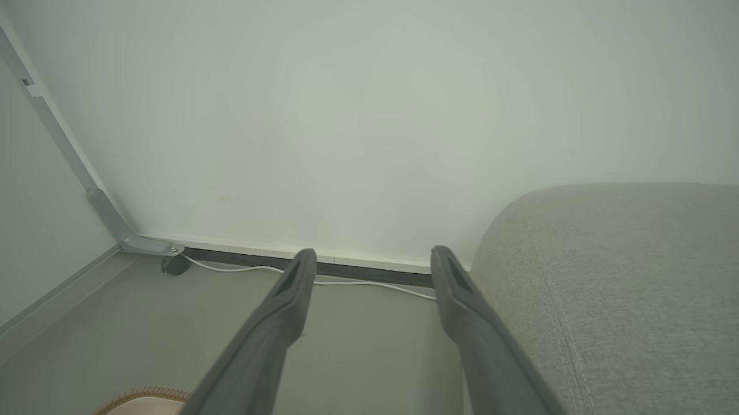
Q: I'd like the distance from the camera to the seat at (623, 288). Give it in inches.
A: I'd estimate 7.3 inches.
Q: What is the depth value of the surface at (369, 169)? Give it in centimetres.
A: The depth is 54.5 centimetres.
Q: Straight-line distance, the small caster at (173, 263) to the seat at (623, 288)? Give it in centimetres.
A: Best guess: 92.8 centimetres.
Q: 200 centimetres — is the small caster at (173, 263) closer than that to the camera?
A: yes
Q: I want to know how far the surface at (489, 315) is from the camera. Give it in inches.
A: Looks like 3.1 inches.
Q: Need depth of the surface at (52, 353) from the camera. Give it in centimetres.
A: 59.7 centimetres or so.
